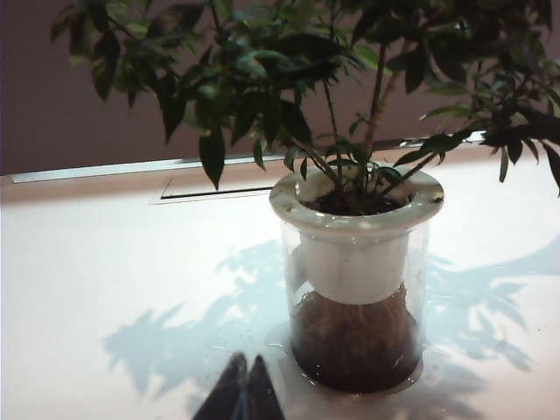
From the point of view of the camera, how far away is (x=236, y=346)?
0.33 m

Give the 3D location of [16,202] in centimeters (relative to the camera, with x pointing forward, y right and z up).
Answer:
(65.5, -44.5, 1.4)

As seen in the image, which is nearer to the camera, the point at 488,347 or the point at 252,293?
the point at 488,347

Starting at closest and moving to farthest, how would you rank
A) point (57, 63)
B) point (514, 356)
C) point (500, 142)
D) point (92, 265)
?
1. point (500, 142)
2. point (514, 356)
3. point (92, 265)
4. point (57, 63)

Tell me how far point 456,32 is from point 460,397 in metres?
0.23

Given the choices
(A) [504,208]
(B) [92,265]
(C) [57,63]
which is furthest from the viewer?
(C) [57,63]

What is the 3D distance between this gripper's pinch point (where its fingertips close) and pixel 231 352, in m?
0.24

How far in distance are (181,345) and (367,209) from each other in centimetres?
19.8

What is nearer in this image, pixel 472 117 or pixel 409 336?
pixel 472 117

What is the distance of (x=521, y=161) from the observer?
0.64m

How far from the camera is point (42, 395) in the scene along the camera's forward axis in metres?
0.30

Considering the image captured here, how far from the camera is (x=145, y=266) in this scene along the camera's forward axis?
44.9 cm

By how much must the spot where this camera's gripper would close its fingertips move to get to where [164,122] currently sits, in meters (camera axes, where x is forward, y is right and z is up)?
(0.089, -0.047, 0.079)

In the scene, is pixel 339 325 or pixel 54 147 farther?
pixel 54 147

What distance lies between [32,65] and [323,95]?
46.7 cm

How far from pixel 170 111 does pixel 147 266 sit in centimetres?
30.6

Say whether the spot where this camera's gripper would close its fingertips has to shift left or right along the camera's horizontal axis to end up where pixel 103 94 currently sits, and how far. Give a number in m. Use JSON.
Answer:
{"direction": "left", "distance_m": 0.070}

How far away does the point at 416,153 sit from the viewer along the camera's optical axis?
249 mm

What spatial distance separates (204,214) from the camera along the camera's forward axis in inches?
21.98

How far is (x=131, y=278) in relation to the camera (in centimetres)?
43.0

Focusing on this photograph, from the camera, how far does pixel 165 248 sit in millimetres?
480

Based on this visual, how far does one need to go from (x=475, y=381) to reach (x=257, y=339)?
0.548ft

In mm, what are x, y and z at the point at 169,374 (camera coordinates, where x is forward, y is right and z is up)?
(310, -92, -127)

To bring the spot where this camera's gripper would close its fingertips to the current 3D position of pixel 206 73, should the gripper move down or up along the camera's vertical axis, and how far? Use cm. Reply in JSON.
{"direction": "up", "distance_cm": 9.7}

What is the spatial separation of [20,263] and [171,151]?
317 millimetres

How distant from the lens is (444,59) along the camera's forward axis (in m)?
0.19

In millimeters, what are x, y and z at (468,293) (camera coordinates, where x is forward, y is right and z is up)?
(366, 166, -76)
